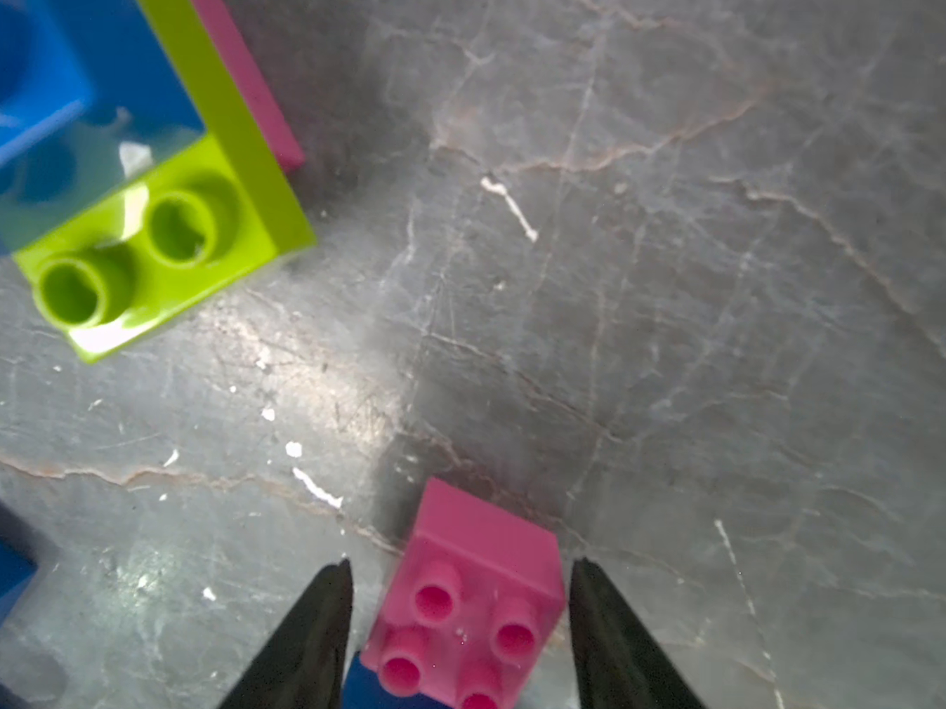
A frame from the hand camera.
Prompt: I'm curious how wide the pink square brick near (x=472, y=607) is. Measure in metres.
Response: 0.029 m

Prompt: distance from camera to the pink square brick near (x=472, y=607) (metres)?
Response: 0.087 m

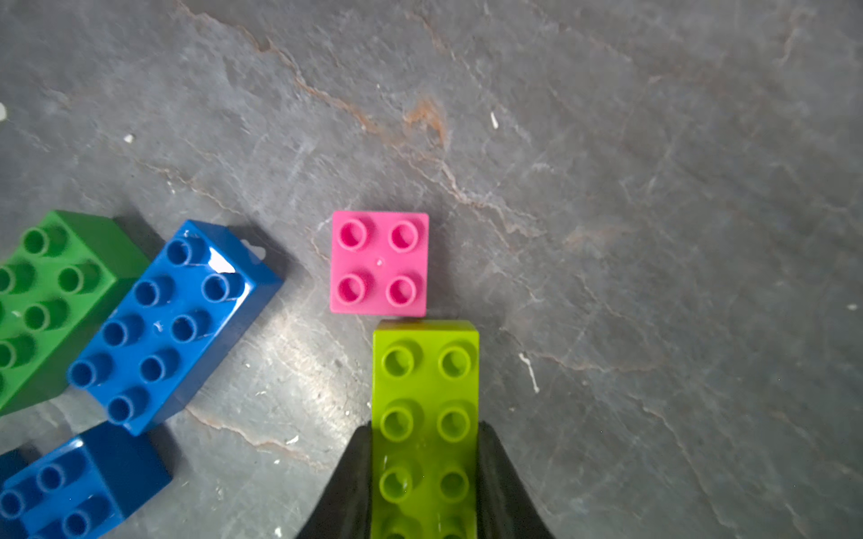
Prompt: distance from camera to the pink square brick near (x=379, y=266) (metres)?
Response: 0.099 m

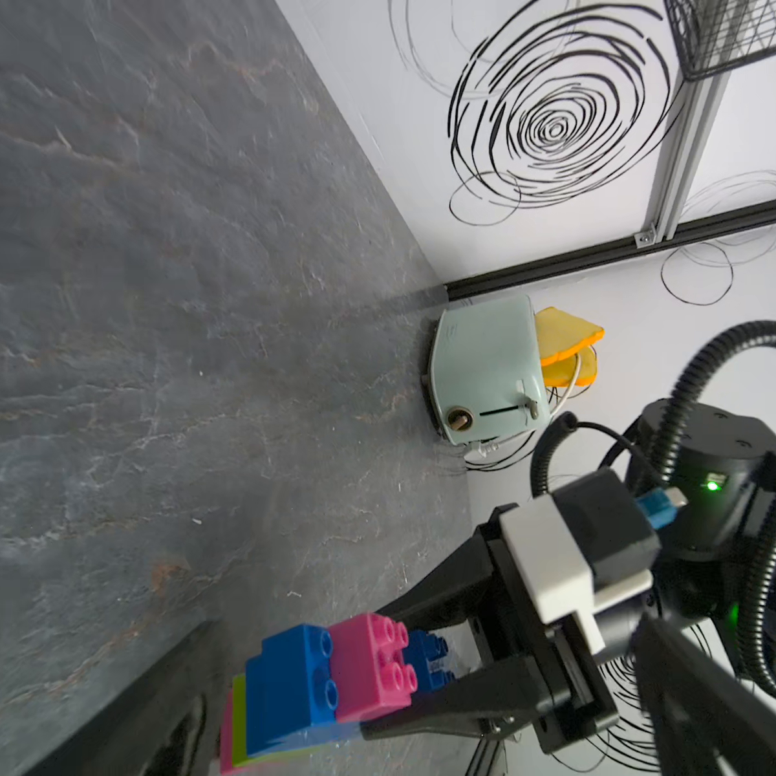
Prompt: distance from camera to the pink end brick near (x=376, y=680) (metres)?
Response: 0.162 m

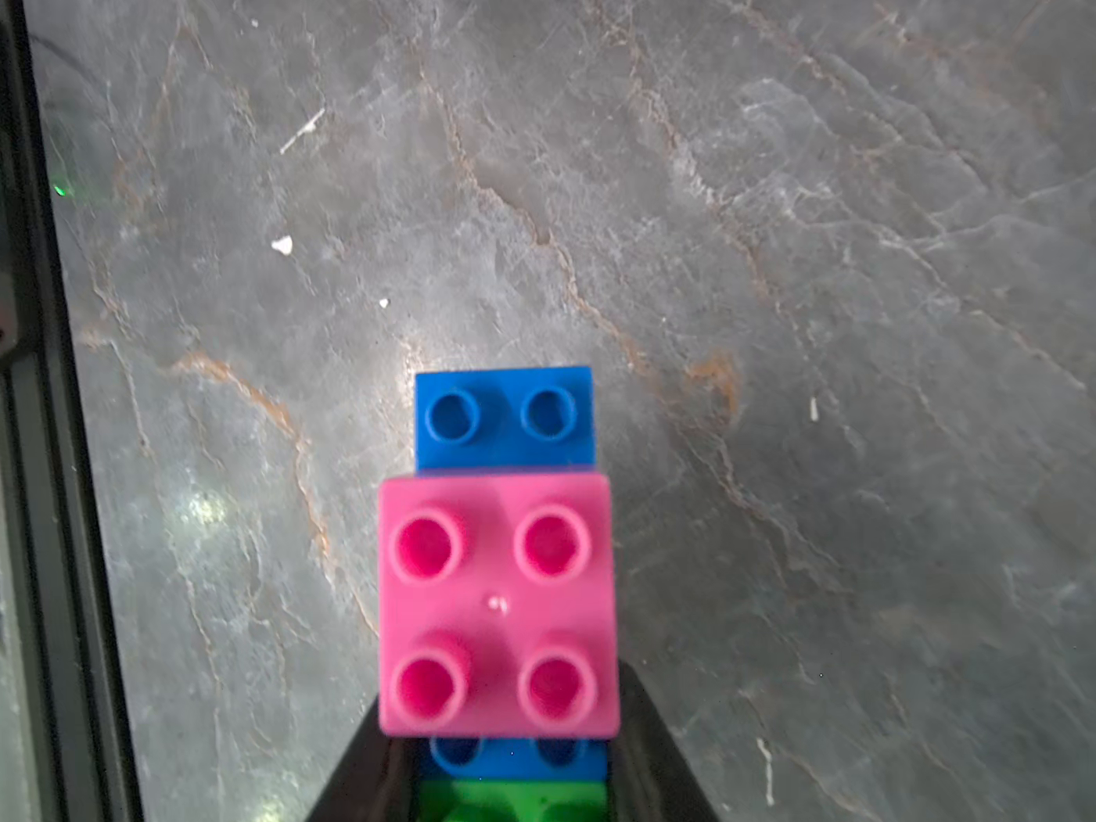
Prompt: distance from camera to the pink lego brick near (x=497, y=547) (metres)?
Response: 0.070 m

